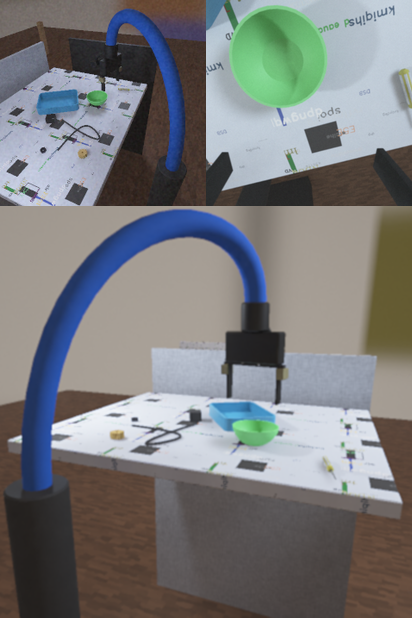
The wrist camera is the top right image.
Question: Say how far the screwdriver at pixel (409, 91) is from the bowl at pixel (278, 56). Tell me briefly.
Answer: 18.6 centimeters or so.

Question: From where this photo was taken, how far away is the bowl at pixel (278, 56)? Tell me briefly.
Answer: Somewhere near 17.3 centimeters.

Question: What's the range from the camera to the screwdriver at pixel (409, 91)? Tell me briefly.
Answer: Depth: 19.4 centimeters.

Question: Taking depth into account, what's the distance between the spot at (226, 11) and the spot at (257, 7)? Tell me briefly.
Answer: They're about 3.7 centimeters apart.

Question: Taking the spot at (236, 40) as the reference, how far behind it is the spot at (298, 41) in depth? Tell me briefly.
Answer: Close to 3.1 centimeters.

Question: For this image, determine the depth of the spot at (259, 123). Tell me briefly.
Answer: 20.8 centimeters, roughly.

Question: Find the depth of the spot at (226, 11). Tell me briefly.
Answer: I'd estimate 15.6 centimeters.

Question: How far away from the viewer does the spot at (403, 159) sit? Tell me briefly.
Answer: 146.8 centimeters or so.

